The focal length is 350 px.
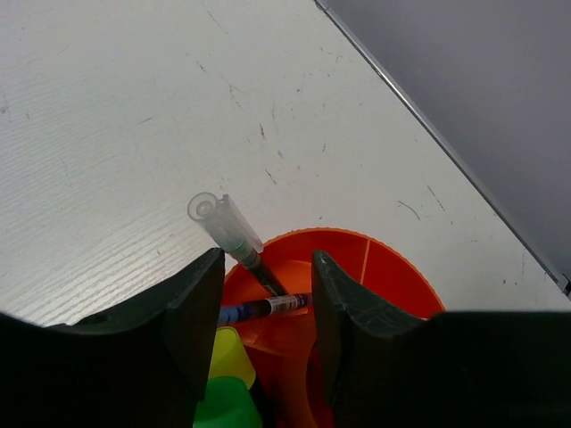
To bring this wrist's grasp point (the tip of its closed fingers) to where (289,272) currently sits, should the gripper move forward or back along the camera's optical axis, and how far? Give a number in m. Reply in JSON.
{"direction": "forward", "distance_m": 0.076}

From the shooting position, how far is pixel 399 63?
414mm

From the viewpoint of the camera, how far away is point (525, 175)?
383 millimetres

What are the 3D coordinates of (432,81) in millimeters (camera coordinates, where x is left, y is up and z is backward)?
(-177, 157, -401)

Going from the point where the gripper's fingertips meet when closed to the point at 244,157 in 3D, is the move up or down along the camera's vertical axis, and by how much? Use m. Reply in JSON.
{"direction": "up", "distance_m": 0.068}

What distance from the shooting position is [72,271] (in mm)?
231

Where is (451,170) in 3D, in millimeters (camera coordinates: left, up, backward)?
(-183, 50, -371)

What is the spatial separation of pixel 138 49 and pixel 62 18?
64 mm

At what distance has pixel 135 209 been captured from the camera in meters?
0.257

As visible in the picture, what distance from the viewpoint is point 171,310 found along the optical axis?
0.084 m

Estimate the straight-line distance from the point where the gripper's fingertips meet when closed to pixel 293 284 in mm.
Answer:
84

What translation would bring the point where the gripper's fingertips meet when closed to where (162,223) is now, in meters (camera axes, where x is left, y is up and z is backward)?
(0.081, 0.012, -0.110)

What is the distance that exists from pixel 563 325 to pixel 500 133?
0.419 metres

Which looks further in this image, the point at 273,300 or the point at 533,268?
the point at 533,268

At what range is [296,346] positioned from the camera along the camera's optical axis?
0.156 m

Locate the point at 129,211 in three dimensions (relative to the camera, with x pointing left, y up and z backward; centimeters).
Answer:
(10.9, 0.4, -25.5)

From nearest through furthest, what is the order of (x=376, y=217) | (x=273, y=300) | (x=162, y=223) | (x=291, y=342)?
(x=291, y=342), (x=273, y=300), (x=162, y=223), (x=376, y=217)

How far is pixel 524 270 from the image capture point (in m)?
0.358

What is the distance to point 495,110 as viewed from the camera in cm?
37.1

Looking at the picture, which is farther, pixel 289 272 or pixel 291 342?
pixel 289 272

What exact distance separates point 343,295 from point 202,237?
188 millimetres

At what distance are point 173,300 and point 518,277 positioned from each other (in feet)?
1.247

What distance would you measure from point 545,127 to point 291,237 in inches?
12.64

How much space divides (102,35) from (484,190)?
41.9 centimetres

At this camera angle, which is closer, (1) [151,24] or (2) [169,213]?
(2) [169,213]

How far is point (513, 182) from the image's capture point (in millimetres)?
395

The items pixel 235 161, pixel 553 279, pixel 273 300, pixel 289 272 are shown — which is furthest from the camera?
pixel 553 279
